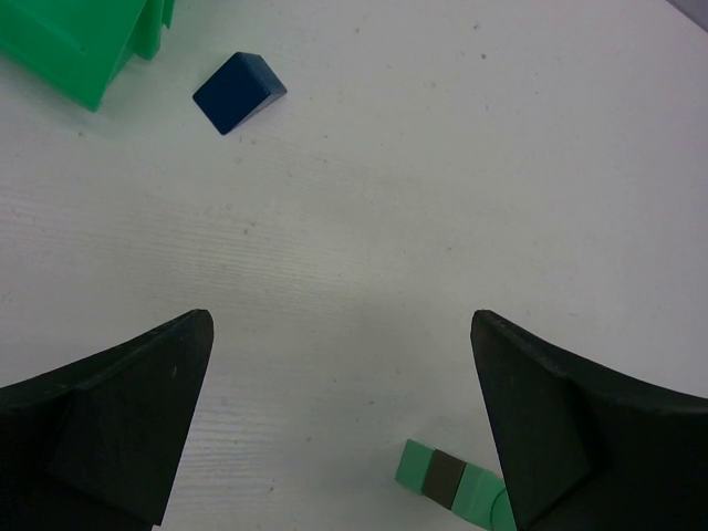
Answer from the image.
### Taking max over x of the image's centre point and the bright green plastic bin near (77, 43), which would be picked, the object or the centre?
the centre

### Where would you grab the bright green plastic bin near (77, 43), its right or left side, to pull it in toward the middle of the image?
right

